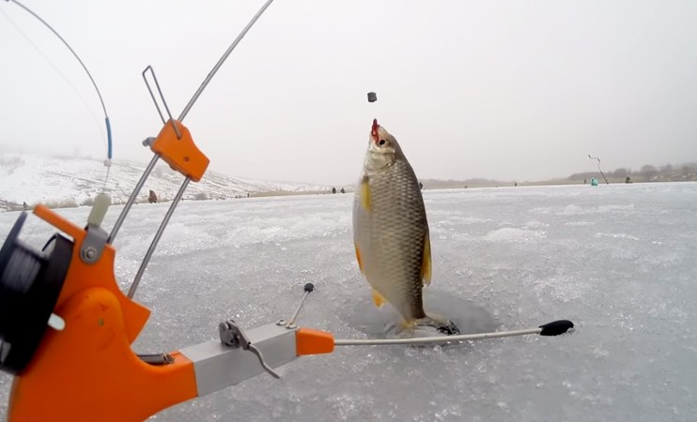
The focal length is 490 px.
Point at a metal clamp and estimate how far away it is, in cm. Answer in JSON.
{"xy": [242, 341], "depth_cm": 23.8}
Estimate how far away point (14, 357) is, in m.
0.197
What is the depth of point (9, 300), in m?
0.192
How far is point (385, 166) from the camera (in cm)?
35.1
